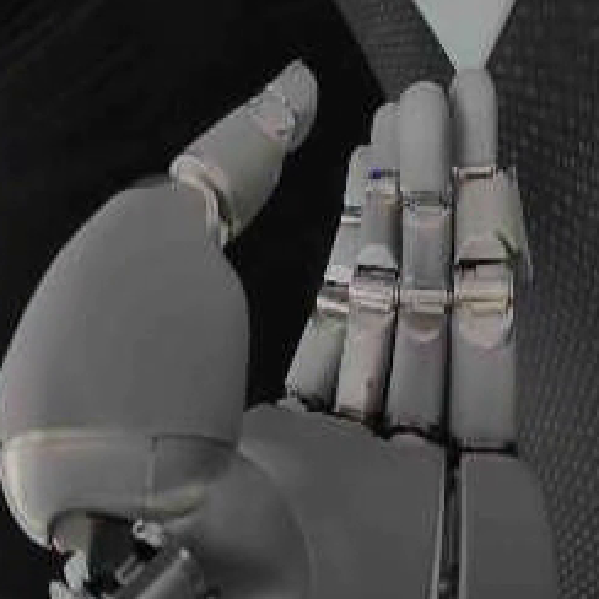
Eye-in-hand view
Give the depth of the surface at 504,148 relative to the camera. [centimeters] Answer in a sentence.
Answer:
In this image, the depth of the surface at 504,148 is roughly 17.5 cm.
How far back from the lens is the surface at 94,128, in centimeters? Answer in a sentence.
Answer:
Seen from the camera, the surface at 94,128 lies at a depth of 91.6 cm.
The surface at 526,398 is how far from the camera, in centimeters? Answer in a sentence.
Answer:
Measured from the camera, the surface at 526,398 is 22.6 cm away.
Distance of the surface at 57,28 from camera < 240 cm? Return a boolean.
Answer:
true
